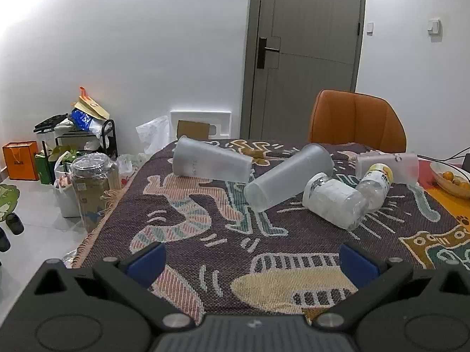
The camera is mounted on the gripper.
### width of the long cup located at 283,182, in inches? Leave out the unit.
2.5

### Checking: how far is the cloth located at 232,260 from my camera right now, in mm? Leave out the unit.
342

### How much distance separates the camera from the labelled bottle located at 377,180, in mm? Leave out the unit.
459

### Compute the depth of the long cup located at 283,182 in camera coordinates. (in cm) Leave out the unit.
45.1

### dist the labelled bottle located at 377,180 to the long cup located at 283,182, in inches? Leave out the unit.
7.2

